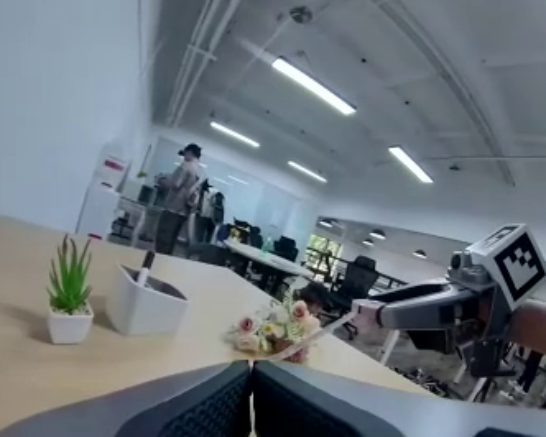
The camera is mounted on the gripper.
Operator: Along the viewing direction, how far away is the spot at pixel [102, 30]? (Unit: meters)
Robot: 1.014
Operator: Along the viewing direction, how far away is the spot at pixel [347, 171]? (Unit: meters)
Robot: 6.049
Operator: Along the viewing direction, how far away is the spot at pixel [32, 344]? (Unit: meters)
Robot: 0.191
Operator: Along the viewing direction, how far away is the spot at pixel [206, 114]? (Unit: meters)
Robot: 5.135
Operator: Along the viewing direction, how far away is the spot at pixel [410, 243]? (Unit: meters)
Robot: 5.392
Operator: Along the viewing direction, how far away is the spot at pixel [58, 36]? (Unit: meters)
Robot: 0.656
